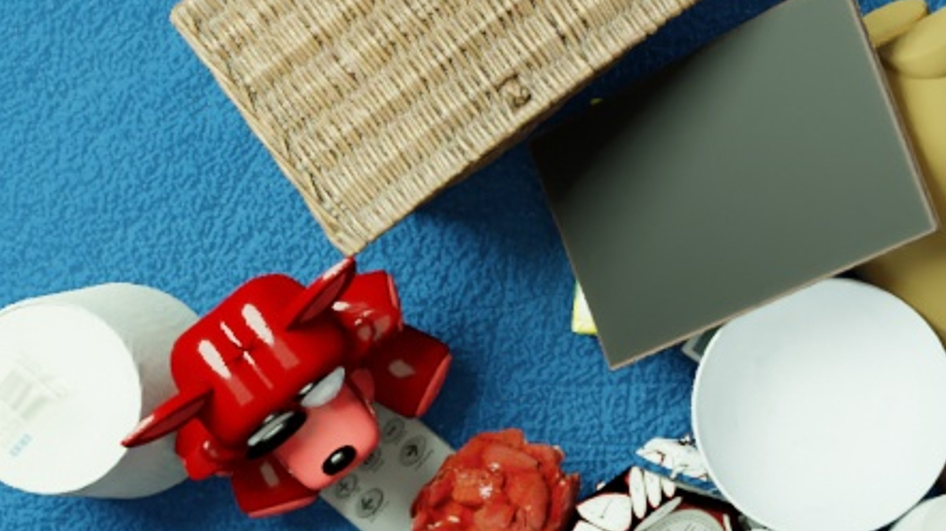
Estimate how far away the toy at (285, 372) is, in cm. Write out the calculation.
Opposite edges: (123, 445), (354, 261)
Real size ≈ 16.4 cm
Size in the image = √((354 - 123)² + (445 - 261)²) = 295 px
Focal length ≈ 1960 px
Distance = focal length × real size / size in the image = 1960 × 16.4 / 295 = 109.0 cm
